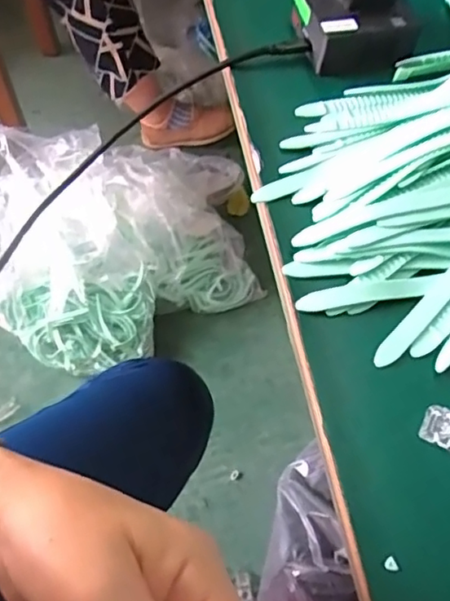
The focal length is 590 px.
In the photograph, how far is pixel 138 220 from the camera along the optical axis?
1.104 m

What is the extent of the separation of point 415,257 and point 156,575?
242mm

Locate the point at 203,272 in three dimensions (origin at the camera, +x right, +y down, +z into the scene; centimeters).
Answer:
(-4.3, -5.5, 117.6)

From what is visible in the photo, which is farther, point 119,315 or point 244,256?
point 244,256

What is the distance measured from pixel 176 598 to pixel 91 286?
37.03 inches

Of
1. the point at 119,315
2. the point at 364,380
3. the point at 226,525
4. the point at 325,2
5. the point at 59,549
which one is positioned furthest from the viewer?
the point at 119,315

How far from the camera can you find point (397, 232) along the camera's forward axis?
36.1cm

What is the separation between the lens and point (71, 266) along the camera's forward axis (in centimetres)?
106.6

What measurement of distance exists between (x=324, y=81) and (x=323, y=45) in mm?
27

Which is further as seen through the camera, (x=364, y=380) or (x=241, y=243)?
(x=241, y=243)

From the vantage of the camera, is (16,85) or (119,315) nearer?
(119,315)

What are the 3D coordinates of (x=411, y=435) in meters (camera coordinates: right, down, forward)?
(0.100, 0.072, 0.318)

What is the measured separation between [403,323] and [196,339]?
32.35 inches

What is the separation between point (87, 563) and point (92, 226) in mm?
956

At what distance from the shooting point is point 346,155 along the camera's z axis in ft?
1.301

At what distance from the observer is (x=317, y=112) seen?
426mm

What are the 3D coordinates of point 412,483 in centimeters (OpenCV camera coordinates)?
(9.8, 9.7, 31.2)

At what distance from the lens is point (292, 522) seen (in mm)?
884

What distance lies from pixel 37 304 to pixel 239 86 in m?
0.791

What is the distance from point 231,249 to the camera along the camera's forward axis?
119.9cm

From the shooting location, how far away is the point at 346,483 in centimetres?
31.4

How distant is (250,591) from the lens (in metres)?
0.936

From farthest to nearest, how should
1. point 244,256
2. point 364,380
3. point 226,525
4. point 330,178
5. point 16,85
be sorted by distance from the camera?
point 16,85
point 244,256
point 226,525
point 330,178
point 364,380
